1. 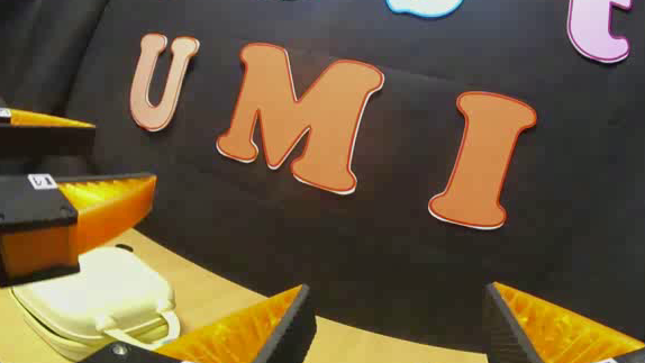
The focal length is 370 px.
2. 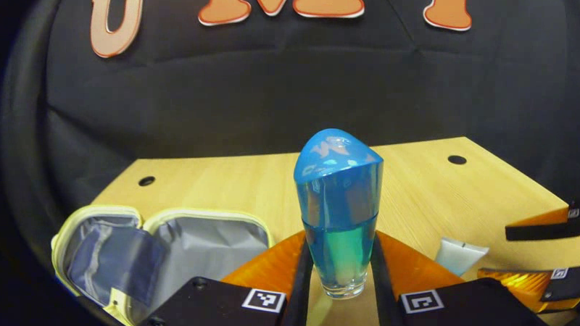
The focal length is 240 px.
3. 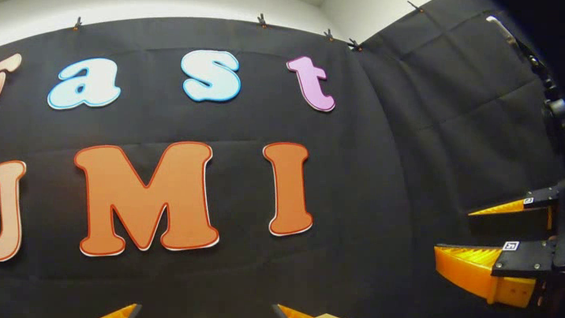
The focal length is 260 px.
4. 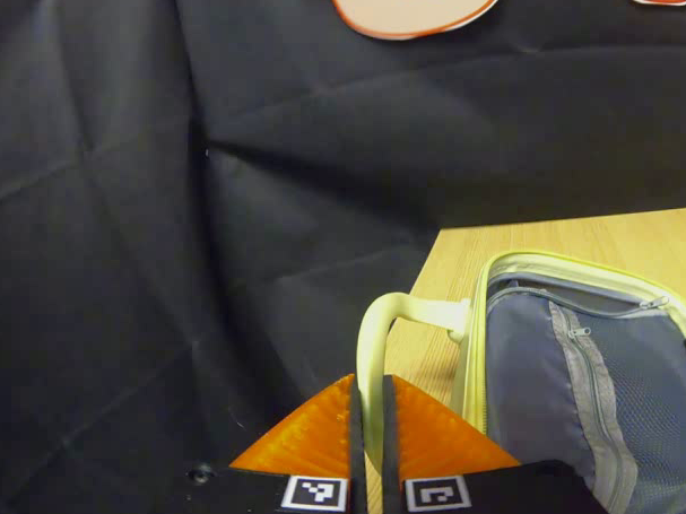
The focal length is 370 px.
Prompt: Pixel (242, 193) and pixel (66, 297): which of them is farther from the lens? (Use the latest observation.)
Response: pixel (242, 193)

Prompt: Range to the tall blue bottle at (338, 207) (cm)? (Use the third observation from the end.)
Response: 9.6 cm

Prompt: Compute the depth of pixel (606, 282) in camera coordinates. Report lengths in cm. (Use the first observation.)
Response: 55.0 cm

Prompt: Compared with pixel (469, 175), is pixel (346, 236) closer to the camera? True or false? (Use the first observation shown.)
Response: false

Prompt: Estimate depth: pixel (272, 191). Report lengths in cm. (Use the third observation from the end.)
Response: 50.5 cm

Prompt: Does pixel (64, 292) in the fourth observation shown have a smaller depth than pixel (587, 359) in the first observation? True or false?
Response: false

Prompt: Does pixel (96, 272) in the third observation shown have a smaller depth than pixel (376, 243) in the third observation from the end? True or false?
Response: false

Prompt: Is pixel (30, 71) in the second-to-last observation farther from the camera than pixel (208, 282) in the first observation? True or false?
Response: false

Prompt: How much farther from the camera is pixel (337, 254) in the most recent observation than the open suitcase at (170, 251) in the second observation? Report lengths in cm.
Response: 26.1 cm

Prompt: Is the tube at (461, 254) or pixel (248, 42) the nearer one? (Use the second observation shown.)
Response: the tube at (461, 254)

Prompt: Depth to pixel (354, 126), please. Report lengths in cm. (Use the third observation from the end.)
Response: 57.7 cm

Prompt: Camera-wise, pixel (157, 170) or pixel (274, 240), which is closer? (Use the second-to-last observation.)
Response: pixel (157, 170)

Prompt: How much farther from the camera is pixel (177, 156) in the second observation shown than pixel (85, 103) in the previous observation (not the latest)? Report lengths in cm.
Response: 27.5 cm

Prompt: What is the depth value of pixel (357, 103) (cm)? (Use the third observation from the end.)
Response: 53.3 cm

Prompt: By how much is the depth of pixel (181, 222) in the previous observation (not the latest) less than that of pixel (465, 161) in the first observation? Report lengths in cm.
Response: 22.4 cm

